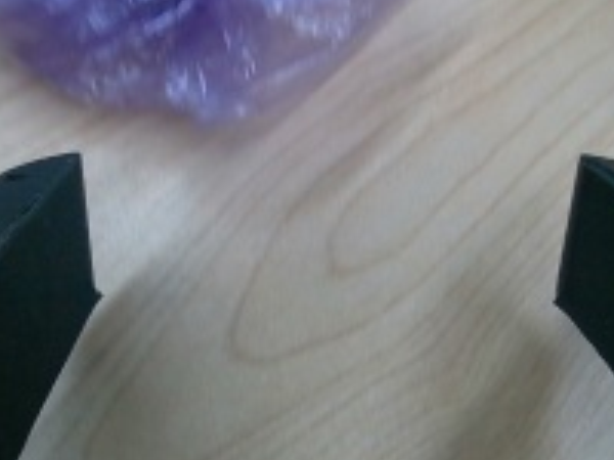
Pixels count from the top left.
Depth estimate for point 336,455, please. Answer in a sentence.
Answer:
I'd say 10.2 cm.
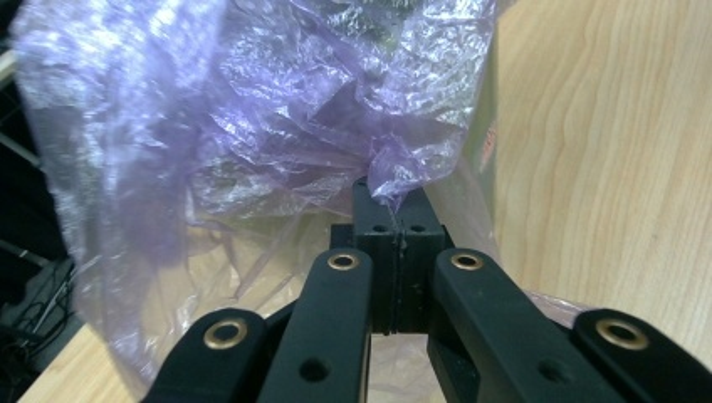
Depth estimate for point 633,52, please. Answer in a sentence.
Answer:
I'd say 32.6 cm.
